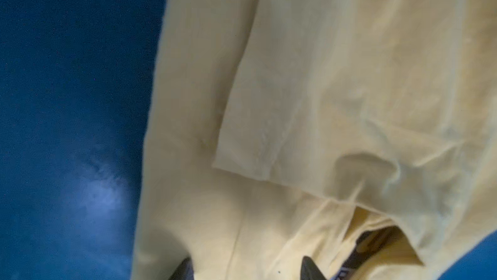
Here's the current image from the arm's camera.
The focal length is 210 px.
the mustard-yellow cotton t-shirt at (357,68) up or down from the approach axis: up
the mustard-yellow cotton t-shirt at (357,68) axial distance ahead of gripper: 2.6 centimetres
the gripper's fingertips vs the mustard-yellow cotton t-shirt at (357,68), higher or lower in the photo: lower
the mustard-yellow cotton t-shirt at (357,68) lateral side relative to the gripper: right
